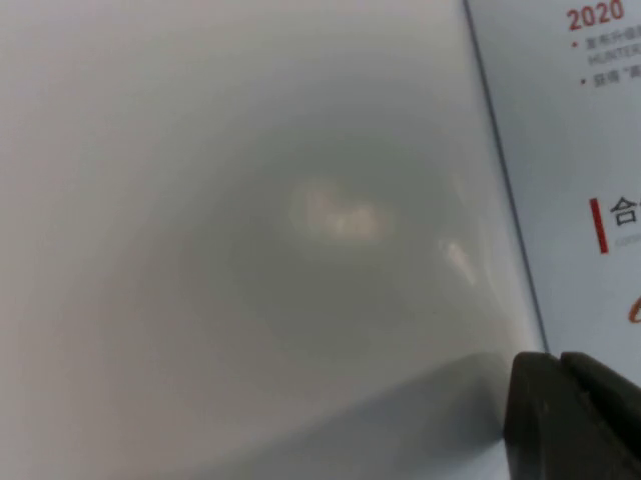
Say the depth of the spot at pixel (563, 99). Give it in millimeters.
133 millimeters.
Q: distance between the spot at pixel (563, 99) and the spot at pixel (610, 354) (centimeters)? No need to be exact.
Approximately 6 centimeters.
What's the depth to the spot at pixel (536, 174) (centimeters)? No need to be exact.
I'd say 13 centimeters.
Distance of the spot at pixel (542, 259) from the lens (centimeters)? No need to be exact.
13 centimeters, roughly.
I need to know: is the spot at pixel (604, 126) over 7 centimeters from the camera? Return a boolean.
true
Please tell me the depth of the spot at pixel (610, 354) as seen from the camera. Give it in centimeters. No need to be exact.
14 centimeters, roughly.
